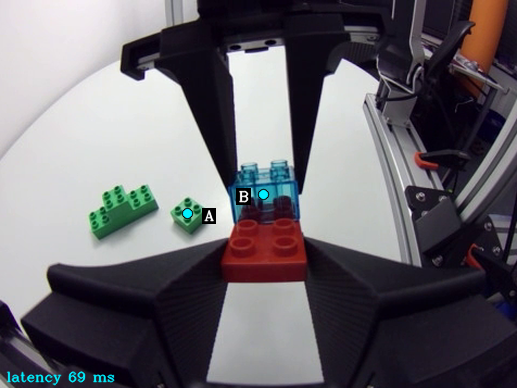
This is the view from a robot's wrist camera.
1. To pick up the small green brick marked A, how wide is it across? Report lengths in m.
0.037 meters
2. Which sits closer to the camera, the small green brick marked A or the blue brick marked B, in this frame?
the blue brick
